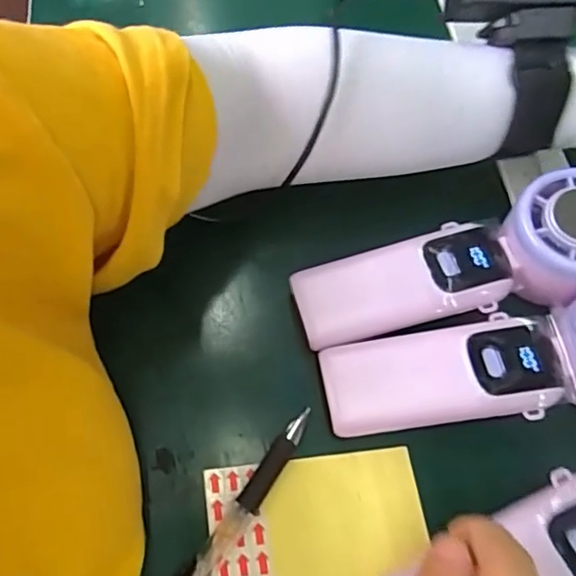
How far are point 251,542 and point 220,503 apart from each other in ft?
0.07

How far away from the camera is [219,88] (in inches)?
10.86

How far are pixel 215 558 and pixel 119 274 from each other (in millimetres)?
137

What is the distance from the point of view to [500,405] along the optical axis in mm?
284

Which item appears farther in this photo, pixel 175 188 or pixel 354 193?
pixel 354 193

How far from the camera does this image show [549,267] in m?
0.30

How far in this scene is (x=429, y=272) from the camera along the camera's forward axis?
300 mm

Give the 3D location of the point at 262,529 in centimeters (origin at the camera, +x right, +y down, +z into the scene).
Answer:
(-1.5, 11.2, 28.2)

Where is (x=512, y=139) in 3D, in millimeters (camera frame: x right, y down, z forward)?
(110, -76, 302)

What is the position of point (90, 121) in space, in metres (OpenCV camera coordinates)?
(-0.072, -0.060, 0.194)

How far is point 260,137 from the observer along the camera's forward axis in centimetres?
29.3

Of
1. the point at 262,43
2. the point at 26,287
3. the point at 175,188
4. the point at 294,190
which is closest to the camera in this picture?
the point at 26,287

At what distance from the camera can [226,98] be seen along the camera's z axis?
28.0cm

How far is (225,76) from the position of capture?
0.28 meters

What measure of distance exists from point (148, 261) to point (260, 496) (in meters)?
0.12

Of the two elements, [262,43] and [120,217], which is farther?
[262,43]

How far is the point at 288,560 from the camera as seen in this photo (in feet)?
0.96

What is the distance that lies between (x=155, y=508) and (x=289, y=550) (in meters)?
0.07

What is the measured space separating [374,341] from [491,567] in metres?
0.11

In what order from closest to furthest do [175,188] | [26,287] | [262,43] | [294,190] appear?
[26,287] < [175,188] < [262,43] < [294,190]

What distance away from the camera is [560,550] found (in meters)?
0.26

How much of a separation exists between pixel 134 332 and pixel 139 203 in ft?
0.36
